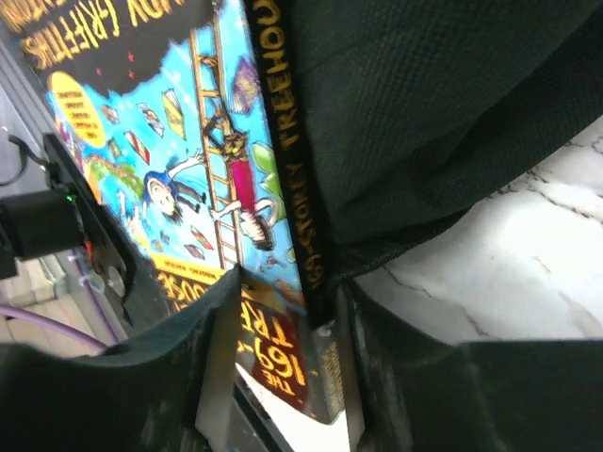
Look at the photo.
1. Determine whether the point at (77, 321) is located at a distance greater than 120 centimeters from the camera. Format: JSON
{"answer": false}
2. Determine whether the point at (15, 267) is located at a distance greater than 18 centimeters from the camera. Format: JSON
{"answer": true}
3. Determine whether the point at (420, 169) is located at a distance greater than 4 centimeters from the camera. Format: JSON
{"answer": true}
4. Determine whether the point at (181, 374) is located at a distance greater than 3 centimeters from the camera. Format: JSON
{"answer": true}
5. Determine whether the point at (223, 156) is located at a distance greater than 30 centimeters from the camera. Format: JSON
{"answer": false}
